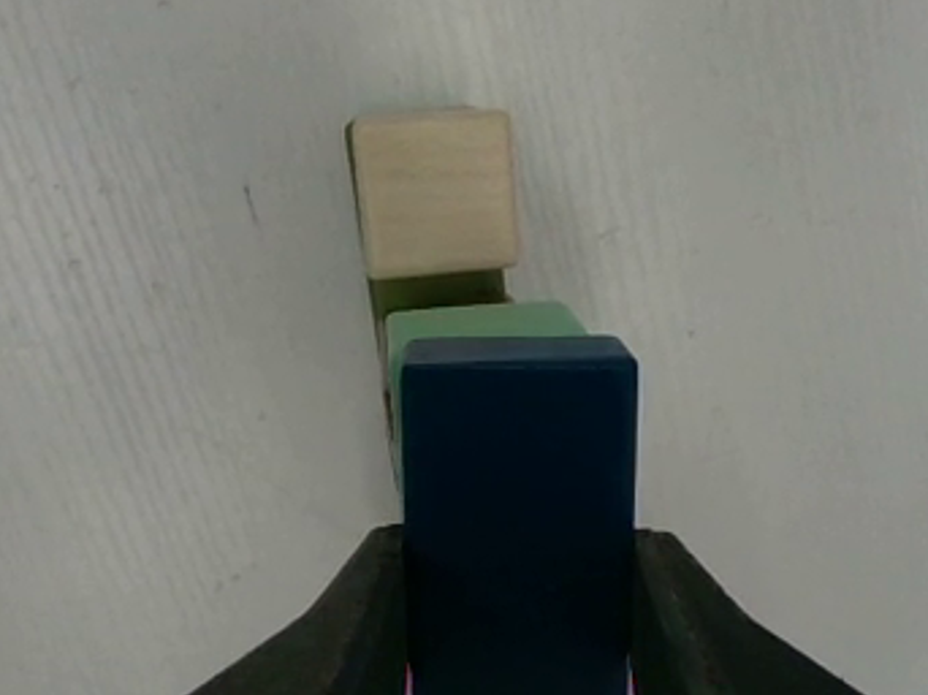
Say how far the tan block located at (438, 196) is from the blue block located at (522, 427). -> 83 mm
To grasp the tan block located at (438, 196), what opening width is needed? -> 28 mm
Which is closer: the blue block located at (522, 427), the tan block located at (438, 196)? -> The blue block
